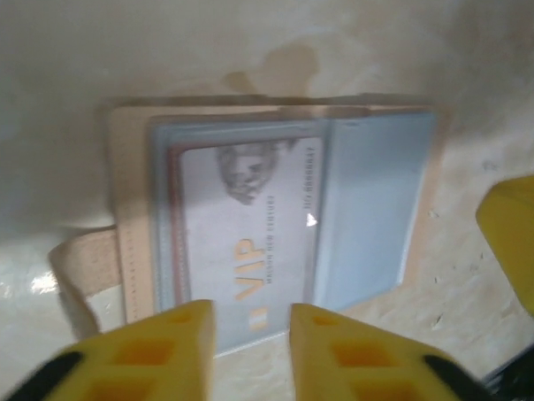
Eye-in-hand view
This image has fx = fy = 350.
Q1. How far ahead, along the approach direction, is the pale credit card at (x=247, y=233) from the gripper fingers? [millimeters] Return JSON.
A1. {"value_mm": 45}

